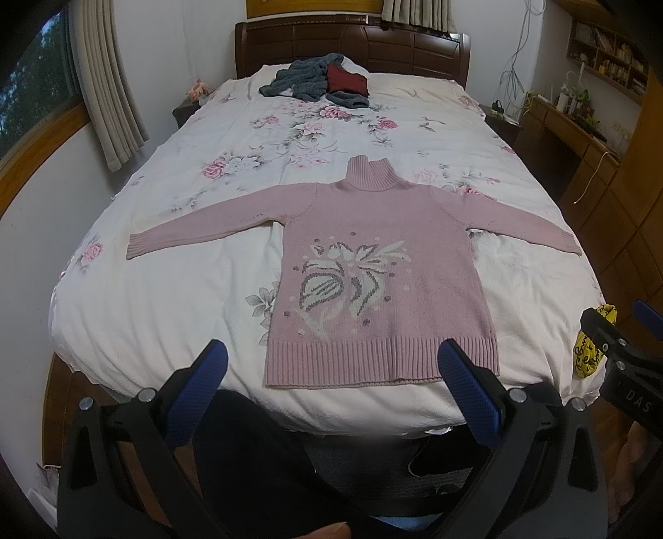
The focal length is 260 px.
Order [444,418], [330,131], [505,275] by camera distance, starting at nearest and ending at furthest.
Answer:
[444,418]
[505,275]
[330,131]

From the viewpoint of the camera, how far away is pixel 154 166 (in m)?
0.747

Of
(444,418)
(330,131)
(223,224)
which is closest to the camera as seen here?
(444,418)

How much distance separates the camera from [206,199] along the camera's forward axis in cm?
62.8

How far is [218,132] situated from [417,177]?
0.834 m

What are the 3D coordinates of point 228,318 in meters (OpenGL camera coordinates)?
(-0.190, -0.085, -0.433)

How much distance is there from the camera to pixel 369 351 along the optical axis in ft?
1.341

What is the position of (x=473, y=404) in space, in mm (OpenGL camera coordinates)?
(54, -50, -77)

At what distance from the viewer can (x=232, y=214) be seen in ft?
1.953

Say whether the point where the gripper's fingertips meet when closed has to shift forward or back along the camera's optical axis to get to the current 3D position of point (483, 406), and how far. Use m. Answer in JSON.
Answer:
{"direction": "back", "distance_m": 0.062}

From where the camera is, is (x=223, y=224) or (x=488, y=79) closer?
(x=223, y=224)

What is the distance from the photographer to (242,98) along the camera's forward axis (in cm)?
114.8

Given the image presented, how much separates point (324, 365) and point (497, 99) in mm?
2491

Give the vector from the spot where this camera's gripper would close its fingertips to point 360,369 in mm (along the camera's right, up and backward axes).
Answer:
(46, -124, -263)

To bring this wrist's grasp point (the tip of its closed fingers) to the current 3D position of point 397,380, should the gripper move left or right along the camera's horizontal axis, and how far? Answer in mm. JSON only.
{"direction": "right", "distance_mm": 107}

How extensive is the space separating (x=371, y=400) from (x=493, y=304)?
0.307 m

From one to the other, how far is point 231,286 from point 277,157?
52.2 cm

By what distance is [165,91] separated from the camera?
117.6 centimetres

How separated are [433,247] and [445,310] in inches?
6.21

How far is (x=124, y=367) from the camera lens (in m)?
0.360

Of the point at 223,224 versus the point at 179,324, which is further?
the point at 223,224

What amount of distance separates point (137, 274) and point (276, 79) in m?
1.338

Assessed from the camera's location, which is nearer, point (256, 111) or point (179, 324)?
point (179, 324)

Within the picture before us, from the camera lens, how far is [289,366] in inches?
15.45

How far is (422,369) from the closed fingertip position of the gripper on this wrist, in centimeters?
31.9

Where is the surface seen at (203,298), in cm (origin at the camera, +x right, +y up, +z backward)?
(-25.6, -5.2, -45.5)

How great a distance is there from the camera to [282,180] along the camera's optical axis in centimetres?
69.7
